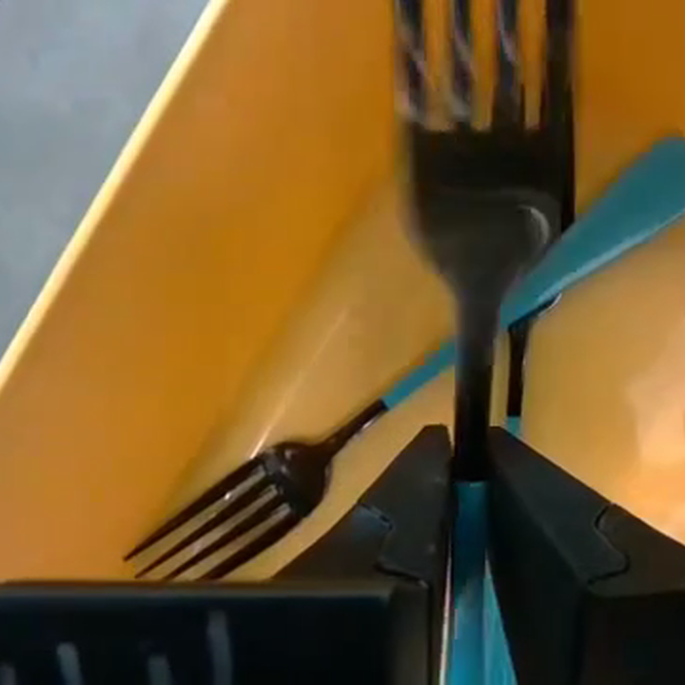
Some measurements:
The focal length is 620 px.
The distance separating the teal-handled fork at (x=470, y=343) from the fingertips is 27mm.
Looking through the wrist camera, the vertical separation between the gripper's forward line and the teal handle at (x=467, y=560) is 4mm down.
To line the gripper up with the teal handle at (x=467, y=560), it needs to move 2mm left.
